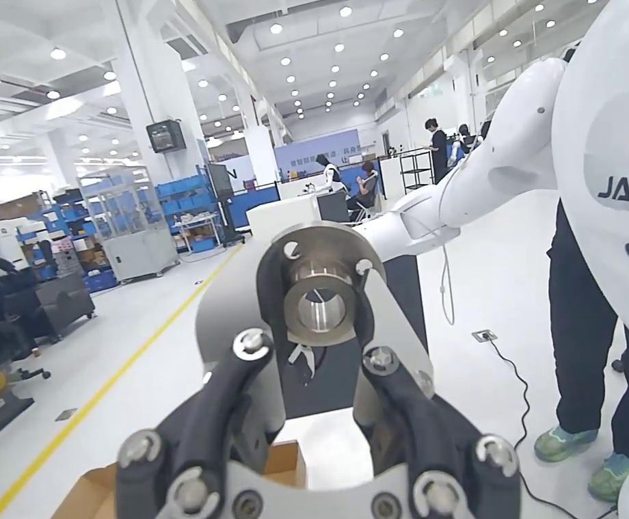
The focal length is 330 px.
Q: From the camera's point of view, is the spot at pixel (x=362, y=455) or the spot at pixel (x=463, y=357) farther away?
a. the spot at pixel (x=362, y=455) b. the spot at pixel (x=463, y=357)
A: b. the spot at pixel (x=463, y=357)
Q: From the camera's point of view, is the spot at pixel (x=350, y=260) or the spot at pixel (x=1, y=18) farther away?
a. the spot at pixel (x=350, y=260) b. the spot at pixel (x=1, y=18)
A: b. the spot at pixel (x=1, y=18)
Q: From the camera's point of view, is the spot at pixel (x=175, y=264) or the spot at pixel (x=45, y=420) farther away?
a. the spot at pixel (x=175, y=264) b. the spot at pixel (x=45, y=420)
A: a. the spot at pixel (x=175, y=264)
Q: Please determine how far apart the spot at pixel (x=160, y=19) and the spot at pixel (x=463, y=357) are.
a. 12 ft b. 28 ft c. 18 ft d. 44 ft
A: c. 18 ft
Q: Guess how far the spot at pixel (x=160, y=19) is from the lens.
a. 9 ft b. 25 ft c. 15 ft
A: c. 15 ft
